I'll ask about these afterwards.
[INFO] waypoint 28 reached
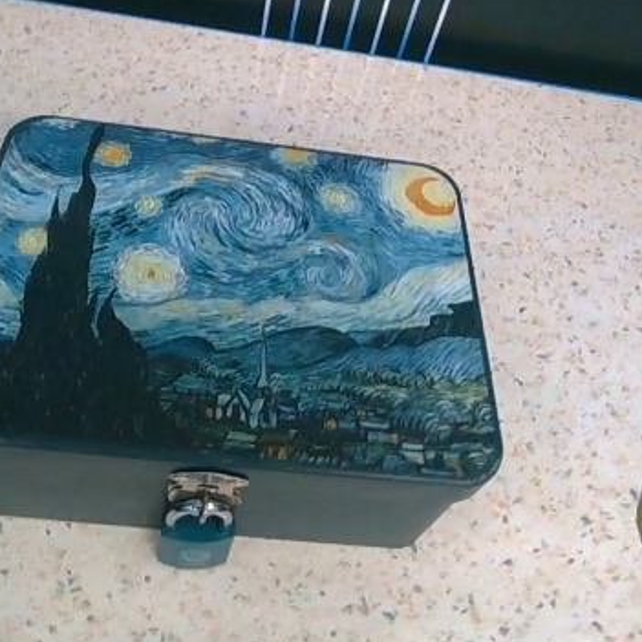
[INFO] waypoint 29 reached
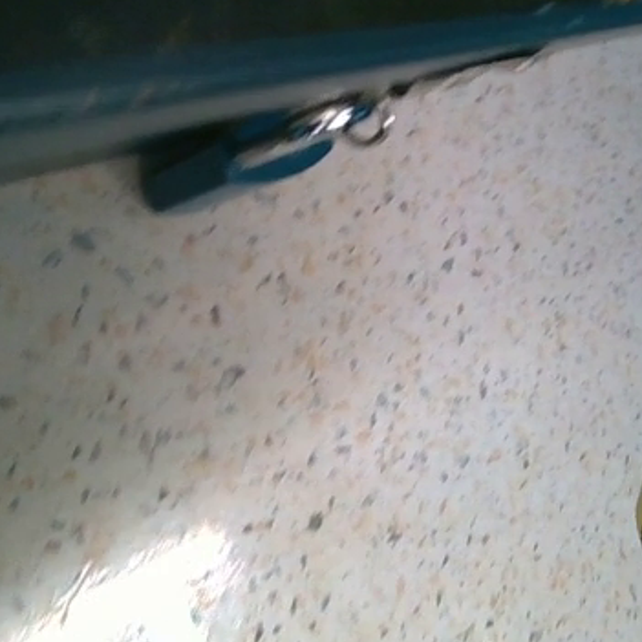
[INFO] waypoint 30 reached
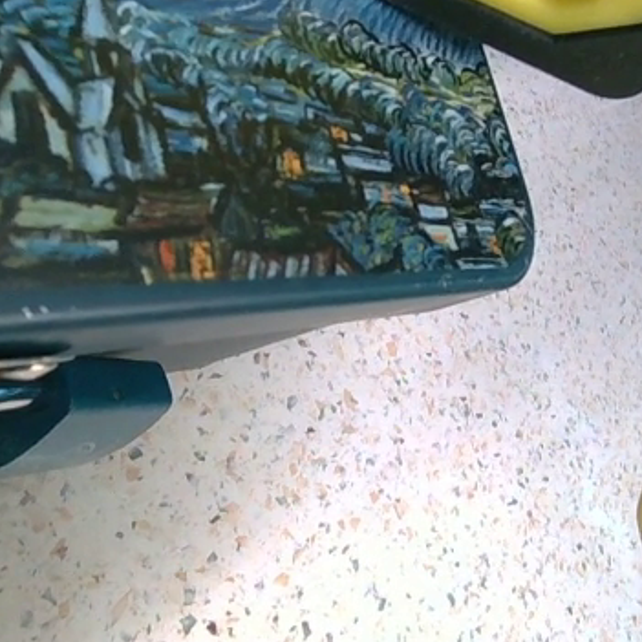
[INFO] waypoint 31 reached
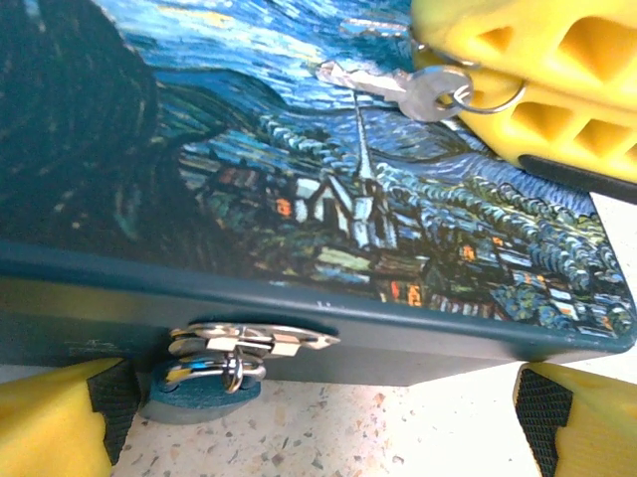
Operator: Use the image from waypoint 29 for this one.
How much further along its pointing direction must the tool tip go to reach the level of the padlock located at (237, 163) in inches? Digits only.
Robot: 1.5
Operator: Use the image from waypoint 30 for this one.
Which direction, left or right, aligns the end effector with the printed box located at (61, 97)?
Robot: left
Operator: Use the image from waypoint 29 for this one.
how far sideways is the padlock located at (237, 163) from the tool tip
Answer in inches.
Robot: left by 0.3
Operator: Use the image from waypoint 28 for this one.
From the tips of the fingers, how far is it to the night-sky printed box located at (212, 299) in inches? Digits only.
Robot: 5.5
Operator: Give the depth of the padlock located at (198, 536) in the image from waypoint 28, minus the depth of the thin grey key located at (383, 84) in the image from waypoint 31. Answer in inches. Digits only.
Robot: 6.1
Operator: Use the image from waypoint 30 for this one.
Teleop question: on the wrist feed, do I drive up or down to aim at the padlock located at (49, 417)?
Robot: up
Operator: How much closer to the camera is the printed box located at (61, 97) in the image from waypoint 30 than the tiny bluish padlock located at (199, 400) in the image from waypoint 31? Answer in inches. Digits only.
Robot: 1.0
